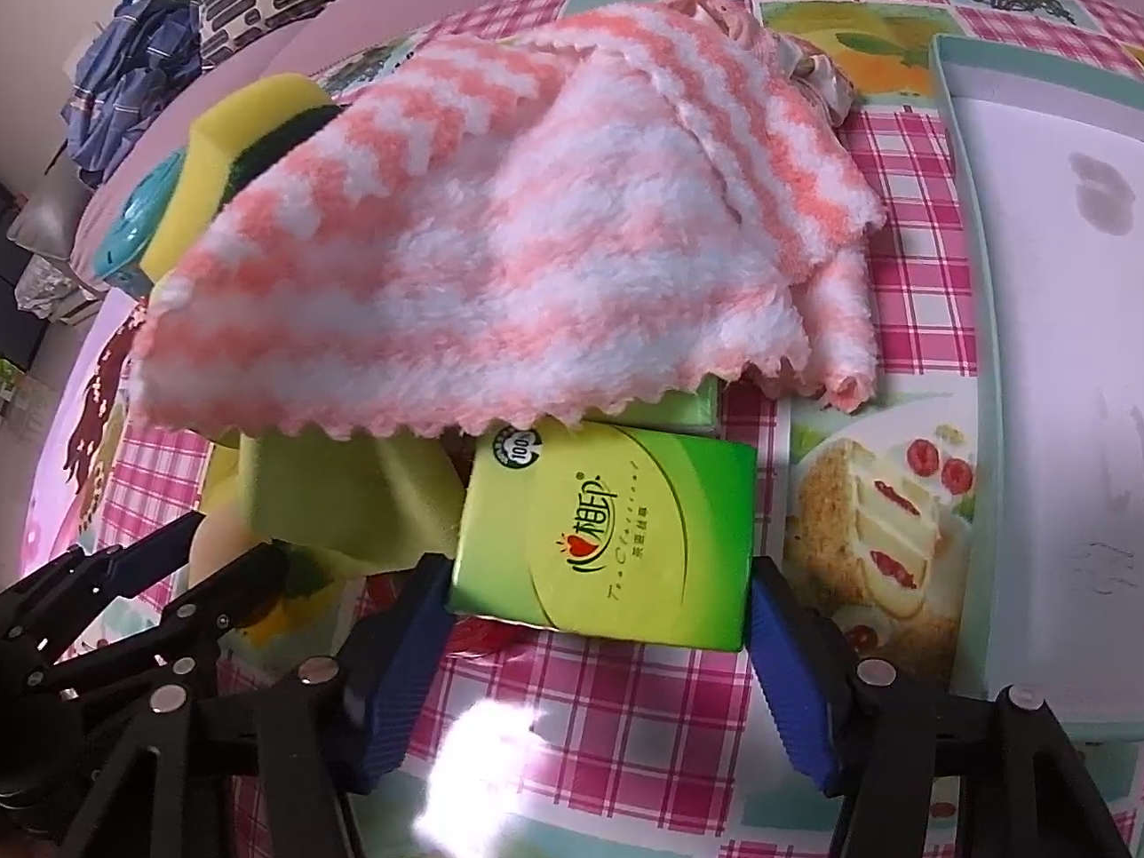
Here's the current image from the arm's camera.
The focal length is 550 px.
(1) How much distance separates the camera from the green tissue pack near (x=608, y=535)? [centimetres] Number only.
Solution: 11.1
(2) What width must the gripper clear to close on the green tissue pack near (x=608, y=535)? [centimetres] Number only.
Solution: 6.2
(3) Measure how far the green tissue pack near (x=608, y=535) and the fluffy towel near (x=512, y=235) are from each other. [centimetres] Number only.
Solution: 6.9
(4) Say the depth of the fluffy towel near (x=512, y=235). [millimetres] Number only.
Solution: 117
